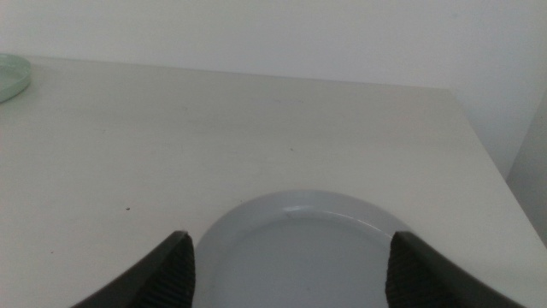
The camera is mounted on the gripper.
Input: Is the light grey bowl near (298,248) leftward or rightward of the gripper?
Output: right
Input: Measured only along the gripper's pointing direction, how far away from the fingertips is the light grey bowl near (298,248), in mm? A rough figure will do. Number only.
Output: 165
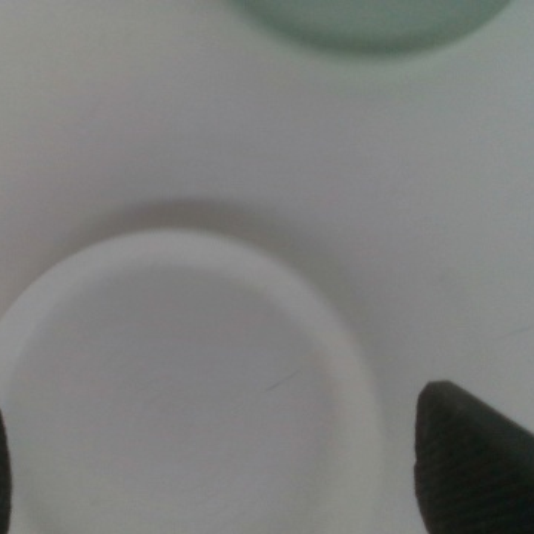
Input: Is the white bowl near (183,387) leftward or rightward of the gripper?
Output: left
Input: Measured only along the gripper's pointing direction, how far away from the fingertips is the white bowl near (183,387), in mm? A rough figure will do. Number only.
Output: 175
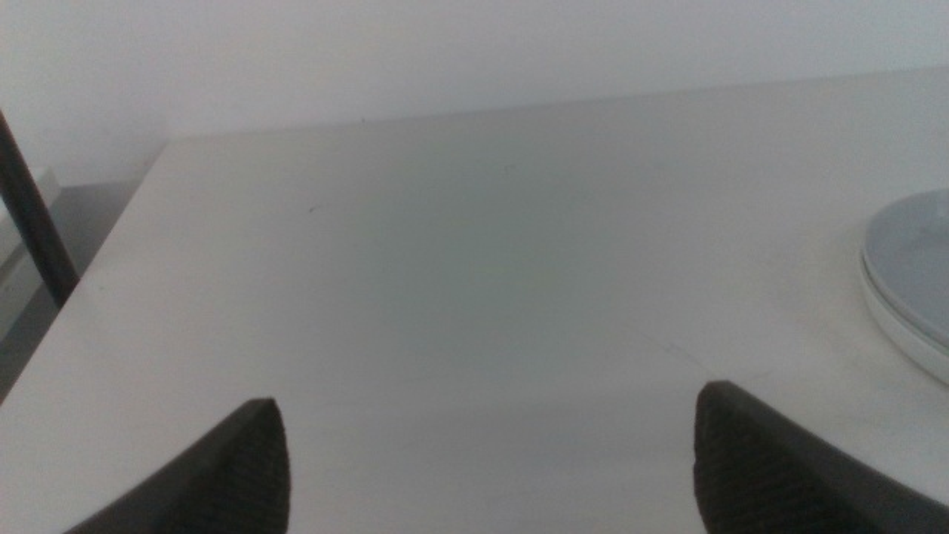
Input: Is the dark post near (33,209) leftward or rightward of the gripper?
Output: left
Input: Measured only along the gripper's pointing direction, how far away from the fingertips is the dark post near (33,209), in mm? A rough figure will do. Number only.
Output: 296
